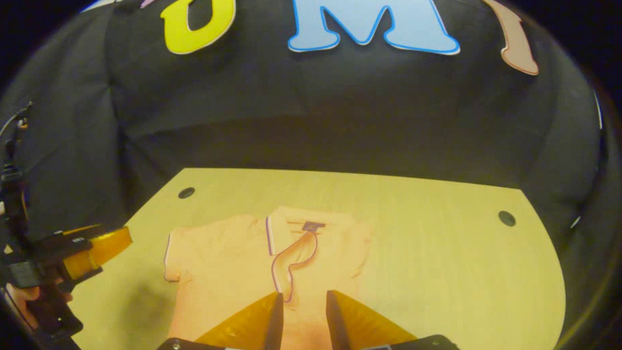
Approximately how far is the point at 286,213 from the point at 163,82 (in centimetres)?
70.4

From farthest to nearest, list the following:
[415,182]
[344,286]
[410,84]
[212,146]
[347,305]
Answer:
1. [212,146]
2. [415,182]
3. [410,84]
4. [344,286]
5. [347,305]

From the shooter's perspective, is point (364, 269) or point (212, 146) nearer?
point (364, 269)

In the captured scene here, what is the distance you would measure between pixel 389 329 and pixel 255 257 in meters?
0.309

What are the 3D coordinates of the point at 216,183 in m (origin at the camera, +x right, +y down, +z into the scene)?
(-0.293, 0.023, 0.626)

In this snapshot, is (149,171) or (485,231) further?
(149,171)

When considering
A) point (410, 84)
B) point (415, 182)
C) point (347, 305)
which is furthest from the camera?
point (415, 182)

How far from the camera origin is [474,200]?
17.37 inches

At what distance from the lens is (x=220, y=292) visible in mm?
277

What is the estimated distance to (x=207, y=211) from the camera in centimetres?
49.6

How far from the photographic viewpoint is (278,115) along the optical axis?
0.562 metres

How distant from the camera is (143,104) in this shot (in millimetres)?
688

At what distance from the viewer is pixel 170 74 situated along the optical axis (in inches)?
22.15

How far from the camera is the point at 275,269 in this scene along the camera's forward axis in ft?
0.947

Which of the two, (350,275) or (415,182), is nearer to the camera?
(350,275)

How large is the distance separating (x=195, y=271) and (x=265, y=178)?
1.209ft

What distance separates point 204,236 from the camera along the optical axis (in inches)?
16.00

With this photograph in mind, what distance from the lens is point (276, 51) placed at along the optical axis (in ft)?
1.460

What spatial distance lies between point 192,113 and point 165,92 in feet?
0.553

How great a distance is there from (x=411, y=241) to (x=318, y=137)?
0.370 m

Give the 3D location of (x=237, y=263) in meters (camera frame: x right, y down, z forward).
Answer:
(-0.130, 0.174, 0.337)

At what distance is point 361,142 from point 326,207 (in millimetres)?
210

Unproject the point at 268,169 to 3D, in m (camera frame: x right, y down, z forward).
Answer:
(-0.133, -0.019, 0.669)
